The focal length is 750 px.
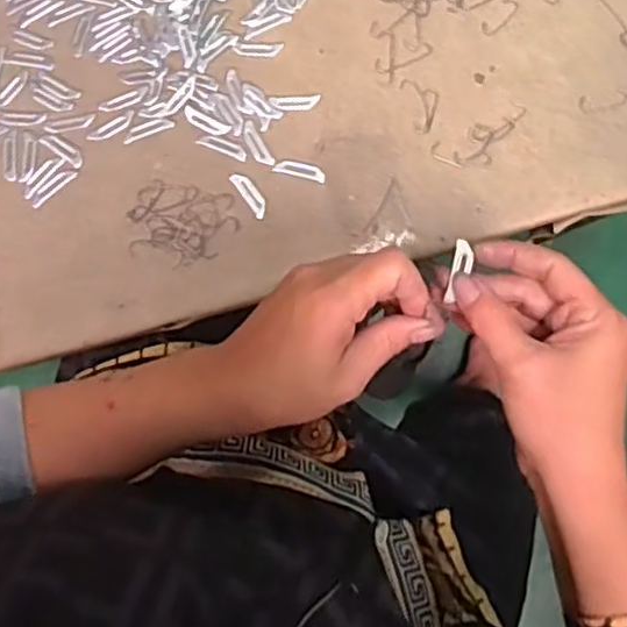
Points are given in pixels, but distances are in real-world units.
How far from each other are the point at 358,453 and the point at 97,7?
371mm

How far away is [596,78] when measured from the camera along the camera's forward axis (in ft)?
1.638

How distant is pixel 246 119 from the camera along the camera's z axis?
494 mm

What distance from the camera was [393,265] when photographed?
1.221ft

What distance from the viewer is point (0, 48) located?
492 millimetres

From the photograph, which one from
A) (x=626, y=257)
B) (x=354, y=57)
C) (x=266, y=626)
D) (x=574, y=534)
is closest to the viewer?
(x=266, y=626)

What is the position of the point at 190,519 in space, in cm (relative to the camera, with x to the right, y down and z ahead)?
(-5.3, 8.3, 34.0)

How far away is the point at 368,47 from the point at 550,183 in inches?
6.08

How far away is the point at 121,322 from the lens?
19.29 inches

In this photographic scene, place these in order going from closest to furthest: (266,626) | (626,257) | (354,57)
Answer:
(266,626)
(354,57)
(626,257)

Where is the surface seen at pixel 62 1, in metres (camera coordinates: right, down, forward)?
(-0.180, -0.222, 0.494)

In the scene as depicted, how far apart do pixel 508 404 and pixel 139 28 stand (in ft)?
1.128

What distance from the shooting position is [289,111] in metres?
0.496

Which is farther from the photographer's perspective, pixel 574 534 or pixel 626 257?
pixel 626 257

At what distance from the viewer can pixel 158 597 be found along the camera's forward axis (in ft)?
0.987

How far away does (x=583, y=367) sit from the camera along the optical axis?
364 millimetres

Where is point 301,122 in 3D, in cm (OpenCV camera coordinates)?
(-0.8, -13.2, 49.6)

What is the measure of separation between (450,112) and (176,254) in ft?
0.684

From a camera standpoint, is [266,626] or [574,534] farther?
[574,534]

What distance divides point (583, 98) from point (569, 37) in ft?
0.148

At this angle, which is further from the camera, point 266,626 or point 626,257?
point 626,257

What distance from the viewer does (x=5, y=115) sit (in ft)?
1.615

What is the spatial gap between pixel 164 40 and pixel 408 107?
6.96 inches
